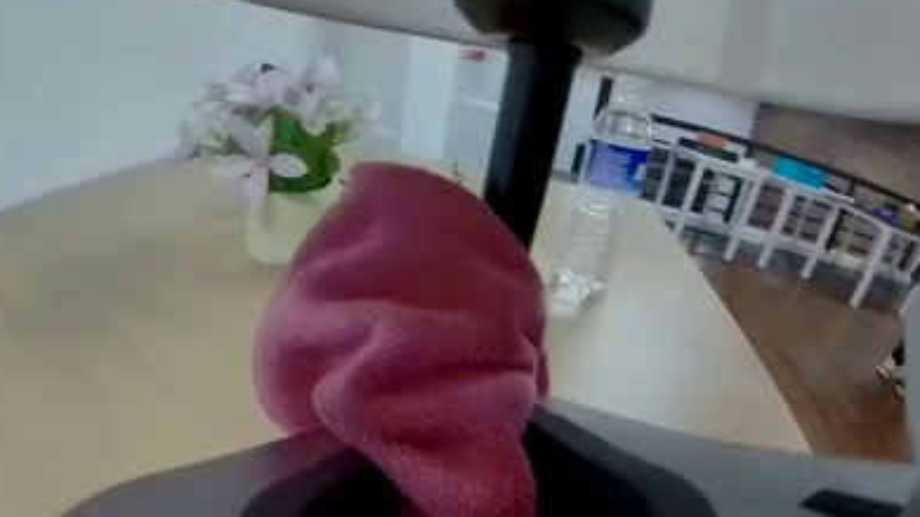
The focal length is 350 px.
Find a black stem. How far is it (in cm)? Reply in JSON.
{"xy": [529, 140], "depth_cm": 8.1}
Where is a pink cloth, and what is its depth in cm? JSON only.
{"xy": [409, 362], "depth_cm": 6.7}
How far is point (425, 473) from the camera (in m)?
0.060
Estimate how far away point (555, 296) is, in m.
0.354
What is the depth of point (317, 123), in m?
0.273
